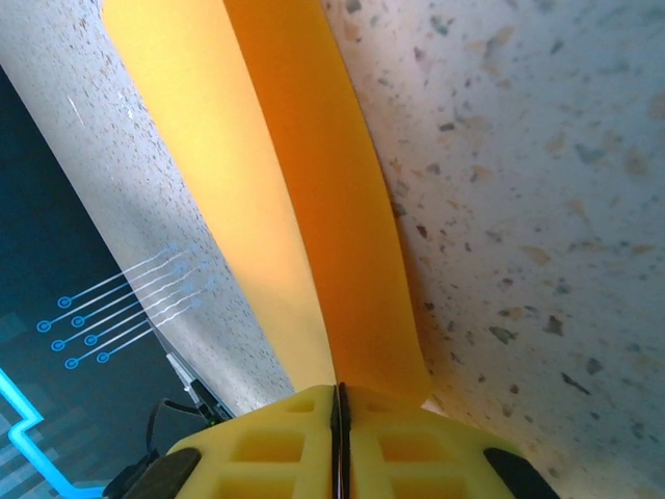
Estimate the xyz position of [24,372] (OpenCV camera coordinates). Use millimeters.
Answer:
(-458, 176, 595)

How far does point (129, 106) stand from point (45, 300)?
1.859ft

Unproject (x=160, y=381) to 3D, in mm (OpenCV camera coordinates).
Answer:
(-308, 226, 717)

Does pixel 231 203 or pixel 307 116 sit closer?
pixel 307 116

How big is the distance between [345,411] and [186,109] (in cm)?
7.9

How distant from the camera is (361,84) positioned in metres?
0.063

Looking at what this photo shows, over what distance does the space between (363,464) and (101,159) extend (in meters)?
0.284

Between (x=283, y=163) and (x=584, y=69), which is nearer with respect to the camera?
(x=584, y=69)

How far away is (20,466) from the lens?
0.599 meters

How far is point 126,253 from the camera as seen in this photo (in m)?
0.438

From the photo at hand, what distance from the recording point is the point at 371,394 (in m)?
0.081

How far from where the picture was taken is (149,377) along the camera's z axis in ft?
2.308

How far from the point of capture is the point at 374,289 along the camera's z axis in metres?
0.075

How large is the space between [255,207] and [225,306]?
0.403ft

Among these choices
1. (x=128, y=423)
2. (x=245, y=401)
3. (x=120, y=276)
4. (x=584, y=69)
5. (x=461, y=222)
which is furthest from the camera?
(x=128, y=423)

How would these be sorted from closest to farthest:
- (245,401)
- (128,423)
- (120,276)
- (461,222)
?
(461,222) → (245,401) → (120,276) → (128,423)

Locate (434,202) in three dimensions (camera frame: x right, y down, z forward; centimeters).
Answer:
(1.6, -0.8, 6.3)

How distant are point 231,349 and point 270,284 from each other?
15.1 centimetres

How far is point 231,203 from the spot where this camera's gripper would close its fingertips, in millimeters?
57

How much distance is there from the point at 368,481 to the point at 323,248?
3.7cm

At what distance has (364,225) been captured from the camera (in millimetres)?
71

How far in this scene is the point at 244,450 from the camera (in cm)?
6.7

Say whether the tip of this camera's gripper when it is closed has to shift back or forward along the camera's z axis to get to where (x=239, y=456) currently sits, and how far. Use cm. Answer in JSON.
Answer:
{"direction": "back", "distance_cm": 2.9}

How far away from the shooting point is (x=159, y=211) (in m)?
0.213

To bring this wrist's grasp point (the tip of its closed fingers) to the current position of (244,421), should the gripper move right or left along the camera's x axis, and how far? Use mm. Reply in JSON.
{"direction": "left", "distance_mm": 17}

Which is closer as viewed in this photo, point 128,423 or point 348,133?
point 348,133

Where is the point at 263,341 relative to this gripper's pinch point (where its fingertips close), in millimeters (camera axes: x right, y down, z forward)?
(-33, 4, 88)
